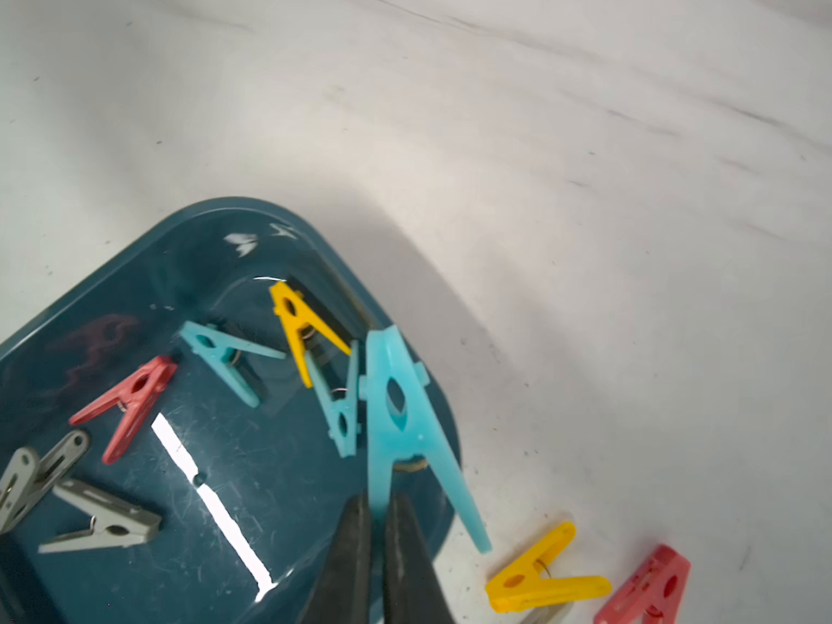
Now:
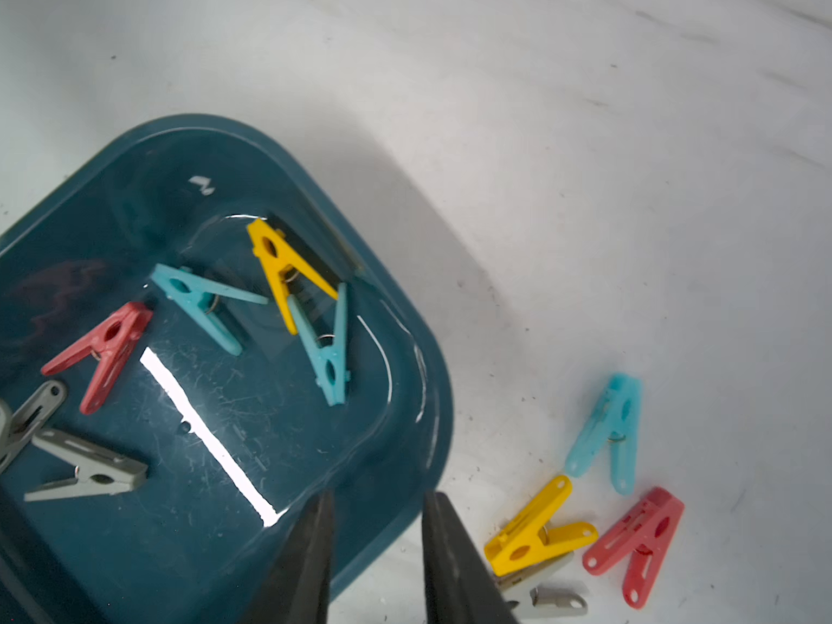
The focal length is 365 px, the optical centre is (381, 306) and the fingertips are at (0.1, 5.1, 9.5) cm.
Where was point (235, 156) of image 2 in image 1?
[261, 229]
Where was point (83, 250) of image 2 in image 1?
[119, 308]
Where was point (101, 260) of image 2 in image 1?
[134, 317]
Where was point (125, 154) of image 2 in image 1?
[169, 232]
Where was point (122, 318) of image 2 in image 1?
[150, 371]
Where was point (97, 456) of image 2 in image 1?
[114, 507]
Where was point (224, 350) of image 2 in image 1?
[243, 402]
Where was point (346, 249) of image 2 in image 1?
[359, 308]
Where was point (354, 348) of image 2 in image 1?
[365, 402]
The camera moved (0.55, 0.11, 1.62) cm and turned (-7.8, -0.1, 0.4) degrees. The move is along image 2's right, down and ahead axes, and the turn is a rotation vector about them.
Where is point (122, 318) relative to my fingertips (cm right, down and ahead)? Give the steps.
Same point in image 1: (150, 371)
Lens distortion: small
Without the rotation = (150, 371) rotated by (7.8, 0.1, -0.4) degrees = (155, 322)
Shift in x = 155 - 122 = 33 px
Pixels from centre = 155 - 381 = -226 px
Depth = (focal length · move right - pixels from centre · move ahead) / shift = (365 · 0.55 - (-226) · 1.62) / 33 = (200.75 - (-366.12)) / 33 = 566.87 / 33 = 17.2 cm
Right of the camera = (x - centre x) · depth / focal length = (122 - 381) · 17.2 / 365 = -12.2 cm
Down from the camera = (y - centre y) · depth / focal length = (318 - 306) · 17.2 / 365 = 0.6 cm
From the fingertips = (right, down, depth) - fingertips = (-12.2, 0.6, 17.2) - (0.1, 5.1, 9.5) = (-12.3, -4.5, 7.7) cm
Would closing now pinch that exact spot? no
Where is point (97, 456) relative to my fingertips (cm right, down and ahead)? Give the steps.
Same point in image 1: (114, 507)
Lens distortion: small
Without the rotation = (114, 507) rotated by (7.8, 0.1, -0.4) degrees = (133, 448)
Shift in x = 133 - 97 = 36 px
Pixels from centre = 133 - 381 = -248 px
Depth = (focal length · move right - pixels from centre · move ahead) / shift = (365 · 0.55 - (-248) · 1.62) / 36 = (200.75 - (-401.76)) / 36 = 602.51 / 36 = 16.7 cm
Right of the camera ≈ -13.0 cm
Down from the camera ≈ 6.5 cm
From the fingertips = (right, down, depth) - fingertips = (-13.0, 6.5, 16.7) - (0.1, 5.1, 9.5) = (-13.1, 1.4, 7.2) cm
Would closing now pinch that exact spot? no
